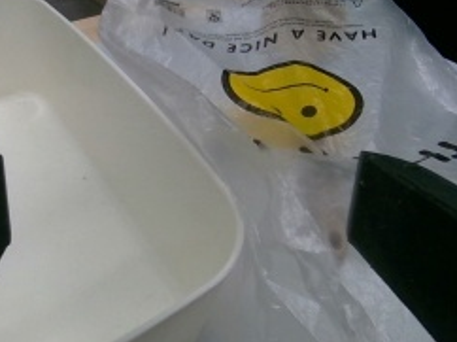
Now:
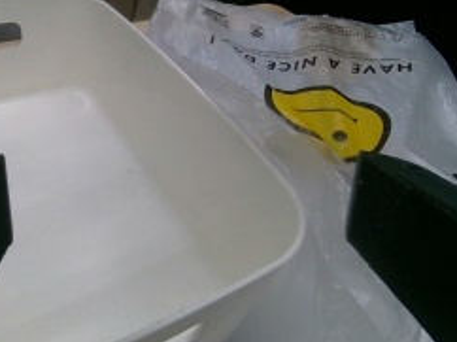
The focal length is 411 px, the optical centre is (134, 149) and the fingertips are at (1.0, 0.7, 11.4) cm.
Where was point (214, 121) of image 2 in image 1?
[151, 123]
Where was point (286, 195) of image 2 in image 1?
[225, 201]
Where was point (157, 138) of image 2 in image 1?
[107, 143]
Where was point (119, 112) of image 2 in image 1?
[72, 116]
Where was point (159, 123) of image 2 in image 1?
[106, 127]
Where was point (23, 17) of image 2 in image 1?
out of view
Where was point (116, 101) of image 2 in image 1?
[66, 105]
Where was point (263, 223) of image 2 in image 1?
[208, 231]
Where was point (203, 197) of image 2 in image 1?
[153, 203]
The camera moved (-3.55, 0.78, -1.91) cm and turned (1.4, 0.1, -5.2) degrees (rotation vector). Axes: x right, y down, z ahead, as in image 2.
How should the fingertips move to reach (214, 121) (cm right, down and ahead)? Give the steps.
Match in image 1: (151, 123)
Lens distortion: small
With the camera's turn undone = (151, 123) rotated by (-1.4, -0.1, 5.2) degrees = (152, 135)
Parallax in x = 152 - 214 = -62 px
Pixels from centre = 152 - 134 = 18 px
Depth = (focal length · move right - pixels from centre · move ahead) / parallax = (411 · (-3.55) - 18 · (-1.91)) / (-62) = (-1459.05 - (-34.38)) / (-62) = -1424.67 / (-62) = 23.0 cm
Right of the camera = (x - centre x) · depth / focal length = (214 - 134) · 23.0 / 411 = 4.5 cm
Down from the camera = (y - centre y) · depth / focal length = (121 - 149) · 23.0 / 411 = -1.6 cm
Offset = (right, down, depth) - fingertips = (4.5, -1.6, 23.0) - (1.0, 0.7, 11.4) = (3.5, -2.3, 11.6) cm
Would the fingertips close on that exact spot? no
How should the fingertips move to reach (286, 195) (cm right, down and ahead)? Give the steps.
Match in image 1: (225, 201)
Lens distortion: small
With the camera's turn undone = (225, 201) rotated by (-1.4, -0.1, 5.2) degrees = (219, 219)
Parallax in x = 219 - 286 = -67 px
Pixels from centre = 219 - 134 = 85 px
Depth = (focal length · move right - pixels from centre · move ahead) / parallax = (411 · (-3.55) - 85 · (-1.91)) / (-67) = (-1459.05 - (-162.35)) / (-67) = -1296.7 / (-67) = 19.4 cm
Right of the camera = (x - centre x) · depth / focal length = (286 - 134) · 19.4 / 411 = 7.2 cm
Down from the camera = (y - centre y) · depth / focal length = (195 - 149) · 19.4 / 411 = 2.2 cm
Offset = (right, down, depth) - fingertips = (7.2, 2.2, 19.4) - (1.0, 0.7, 11.4) = (6.2, 1.5, 8.0) cm
Would the fingertips close on that exact spot? no
